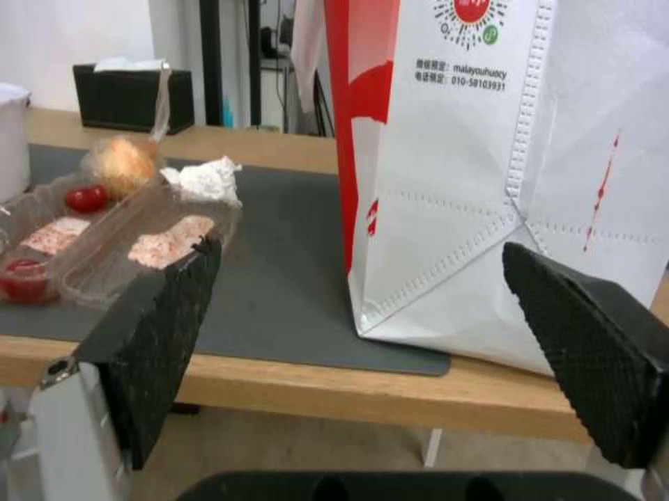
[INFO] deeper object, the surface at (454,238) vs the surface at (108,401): surface at (454,238)
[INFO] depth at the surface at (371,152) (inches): 10
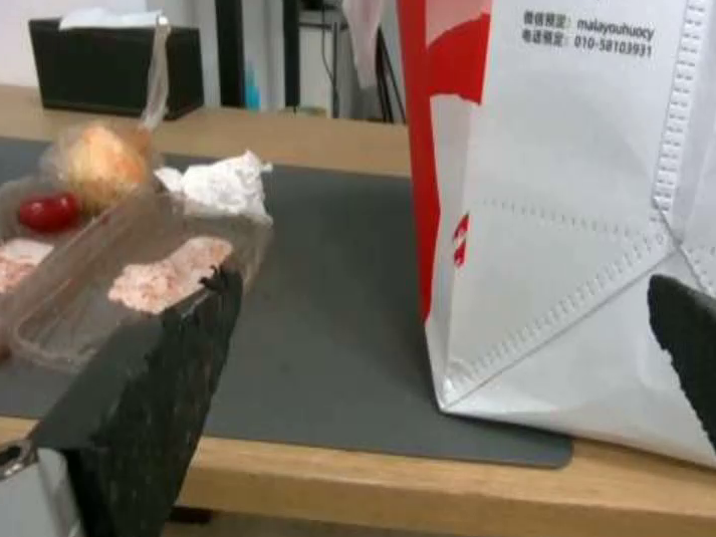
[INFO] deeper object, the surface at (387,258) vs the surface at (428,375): surface at (387,258)
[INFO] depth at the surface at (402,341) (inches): 13
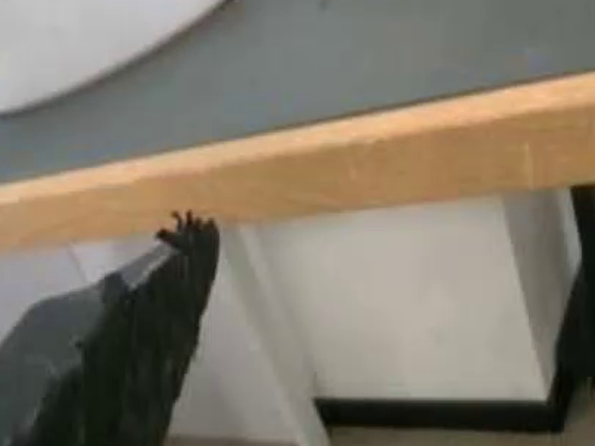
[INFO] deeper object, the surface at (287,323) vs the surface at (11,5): surface at (287,323)
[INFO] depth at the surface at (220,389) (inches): 62
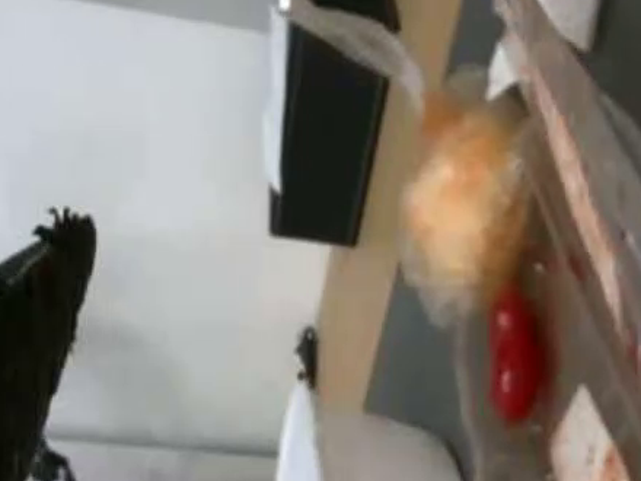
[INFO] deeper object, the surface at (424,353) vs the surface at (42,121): surface at (42,121)
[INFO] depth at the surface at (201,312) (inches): 41
